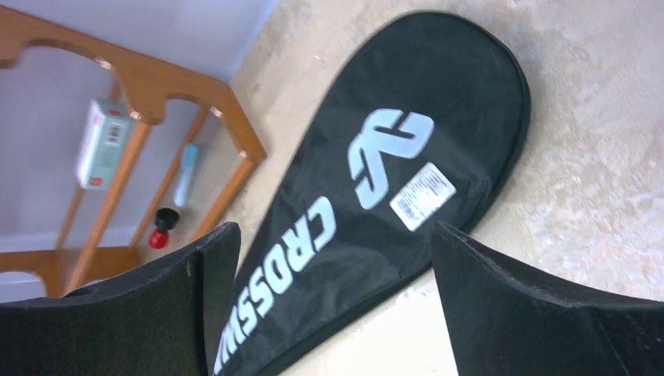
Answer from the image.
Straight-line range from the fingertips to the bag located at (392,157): one hundred ninety-six millimetres.
